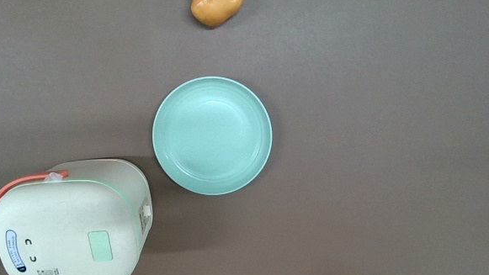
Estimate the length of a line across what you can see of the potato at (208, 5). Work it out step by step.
Real size ≈ 7.2 cm
Edges: (191, 5), (241, 5)
Size in pixels = 241 - 191 = 50 px
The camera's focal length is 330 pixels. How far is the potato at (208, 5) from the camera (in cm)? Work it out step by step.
Depth = focal length × real size / size in pixels = 330 × 7.2 / 50 = 47.5 cm
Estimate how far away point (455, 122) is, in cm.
56.1
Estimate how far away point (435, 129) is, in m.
0.565
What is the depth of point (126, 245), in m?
0.440
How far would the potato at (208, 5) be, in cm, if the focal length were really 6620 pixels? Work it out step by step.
Depth = focal length × real size / size in pixels = 6620 × 7.2 / 50 = 953.3 cm
